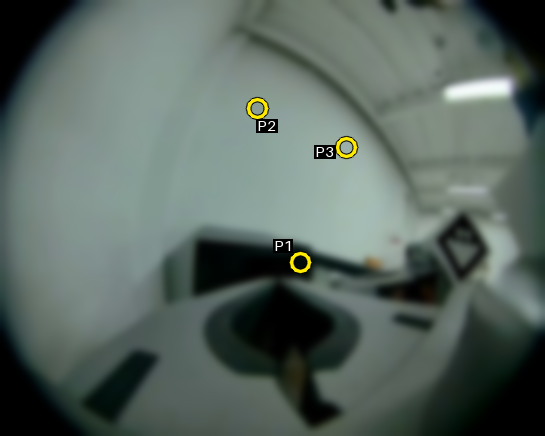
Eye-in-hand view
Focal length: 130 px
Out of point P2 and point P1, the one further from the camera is point P2.
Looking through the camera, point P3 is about 1110 mm away.
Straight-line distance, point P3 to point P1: 1259 mm.
